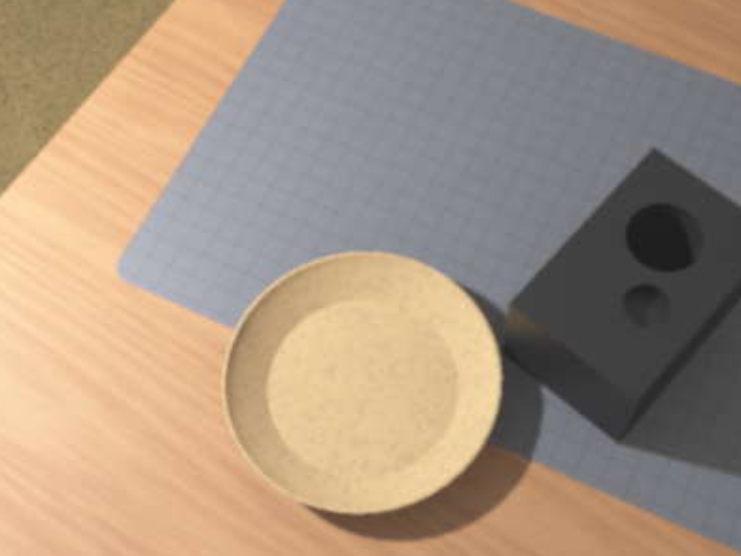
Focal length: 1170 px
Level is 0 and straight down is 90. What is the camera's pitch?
64 deg.
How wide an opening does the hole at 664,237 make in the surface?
4.7cm.
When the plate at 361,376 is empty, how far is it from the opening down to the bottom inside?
1.7cm.
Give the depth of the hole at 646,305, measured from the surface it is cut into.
1.0cm.
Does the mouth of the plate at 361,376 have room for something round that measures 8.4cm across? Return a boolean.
True
